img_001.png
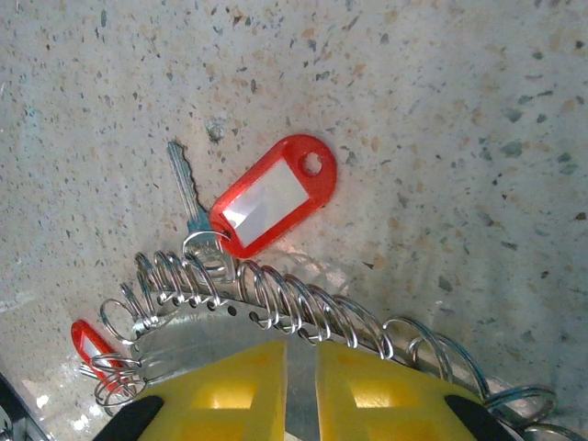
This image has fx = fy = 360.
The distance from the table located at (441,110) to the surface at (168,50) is nine centimetres.
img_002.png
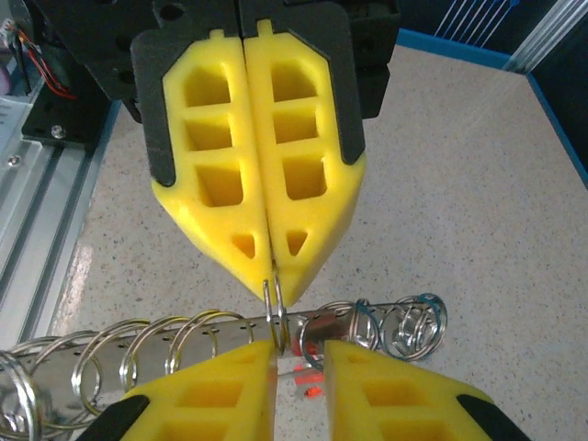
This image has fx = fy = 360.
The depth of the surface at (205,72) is nine centimetres.
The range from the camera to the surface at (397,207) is forty-five centimetres.
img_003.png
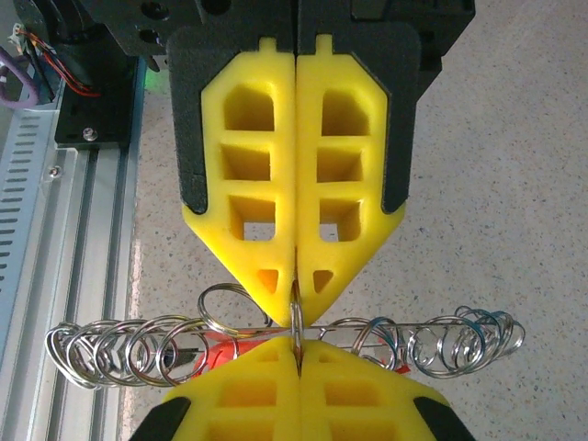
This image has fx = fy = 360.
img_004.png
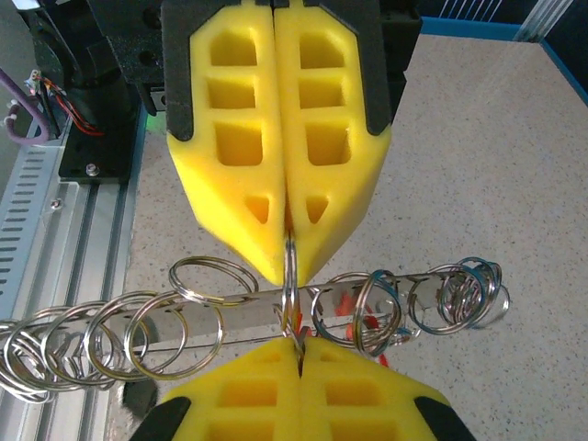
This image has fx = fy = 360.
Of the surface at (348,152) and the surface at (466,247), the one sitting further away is the surface at (466,247).
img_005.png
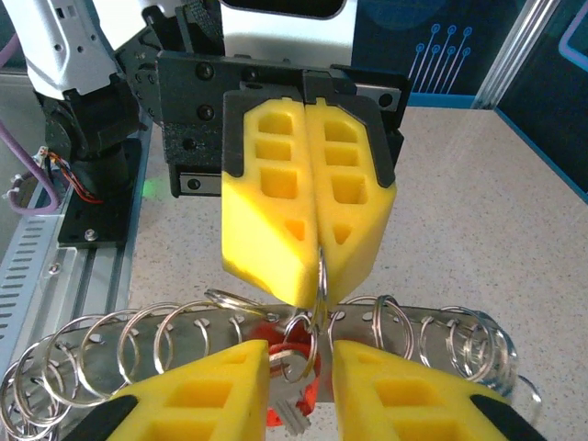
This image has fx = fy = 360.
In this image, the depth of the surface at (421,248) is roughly forty-eight centimetres.
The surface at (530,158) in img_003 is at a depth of forty-two centimetres.
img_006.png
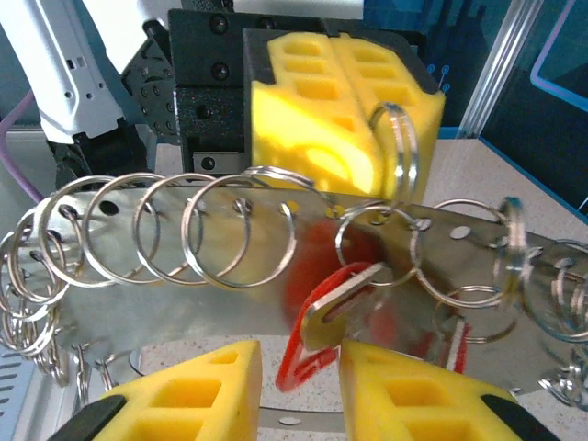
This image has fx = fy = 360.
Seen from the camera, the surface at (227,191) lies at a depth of seven centimetres.
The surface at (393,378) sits seven centimetres from the camera.
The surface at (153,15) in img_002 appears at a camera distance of ten centimetres.
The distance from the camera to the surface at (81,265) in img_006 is eight centimetres.
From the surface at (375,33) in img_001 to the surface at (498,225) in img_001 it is five centimetres.
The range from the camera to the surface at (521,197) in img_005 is fifty-eight centimetres.
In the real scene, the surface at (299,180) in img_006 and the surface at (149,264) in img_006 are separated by four centimetres, point to point.
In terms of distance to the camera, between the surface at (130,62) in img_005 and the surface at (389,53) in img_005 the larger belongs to the surface at (389,53) in img_005.
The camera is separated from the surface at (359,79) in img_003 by eight centimetres.
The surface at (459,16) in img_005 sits seventy-one centimetres from the camera.
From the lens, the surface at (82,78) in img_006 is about thirty-three centimetres away.
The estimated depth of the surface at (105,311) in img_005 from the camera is thirty-six centimetres.
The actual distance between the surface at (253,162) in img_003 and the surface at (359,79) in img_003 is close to three centimetres.
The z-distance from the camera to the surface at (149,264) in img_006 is eight centimetres.
